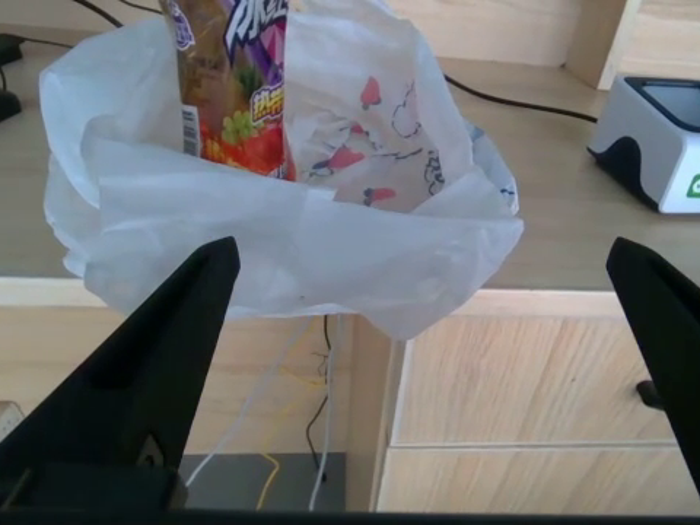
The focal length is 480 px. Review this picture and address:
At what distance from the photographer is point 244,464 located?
1085 mm

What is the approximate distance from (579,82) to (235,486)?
1.01 metres

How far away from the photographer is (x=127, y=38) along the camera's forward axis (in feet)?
0.92

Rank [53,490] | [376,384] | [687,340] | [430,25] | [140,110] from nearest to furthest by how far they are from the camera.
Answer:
[53,490] < [687,340] < [140,110] < [376,384] < [430,25]

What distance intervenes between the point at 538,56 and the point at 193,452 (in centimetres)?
105.7

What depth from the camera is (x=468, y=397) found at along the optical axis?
0.31m

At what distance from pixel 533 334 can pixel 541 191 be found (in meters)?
0.12

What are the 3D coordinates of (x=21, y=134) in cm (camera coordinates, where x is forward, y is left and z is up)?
(38.6, 24.7, 9.6)

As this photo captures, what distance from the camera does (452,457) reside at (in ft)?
1.14

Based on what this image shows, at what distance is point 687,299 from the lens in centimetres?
9.7

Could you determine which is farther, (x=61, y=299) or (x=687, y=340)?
(x=61, y=299)

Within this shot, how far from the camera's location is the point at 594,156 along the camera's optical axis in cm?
39.1

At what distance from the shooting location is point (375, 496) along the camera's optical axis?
38.2cm

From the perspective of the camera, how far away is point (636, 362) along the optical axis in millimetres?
293

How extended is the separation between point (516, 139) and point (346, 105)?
153mm

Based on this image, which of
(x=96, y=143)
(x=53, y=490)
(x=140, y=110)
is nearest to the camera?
(x=53, y=490)

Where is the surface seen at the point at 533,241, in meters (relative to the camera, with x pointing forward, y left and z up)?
(0.294, -0.115, 0.013)

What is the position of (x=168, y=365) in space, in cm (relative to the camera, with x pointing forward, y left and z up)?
(9.0, 3.3, -1.9)

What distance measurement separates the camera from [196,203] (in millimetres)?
187

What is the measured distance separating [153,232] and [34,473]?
136mm

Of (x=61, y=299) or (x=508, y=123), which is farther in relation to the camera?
(x=508, y=123)

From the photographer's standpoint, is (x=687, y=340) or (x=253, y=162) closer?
(x=687, y=340)
